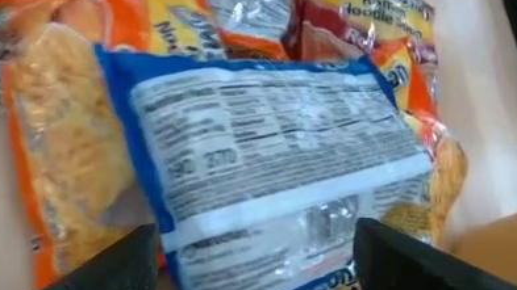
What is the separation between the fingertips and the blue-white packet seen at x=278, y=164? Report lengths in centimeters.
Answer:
about 5.9 centimeters
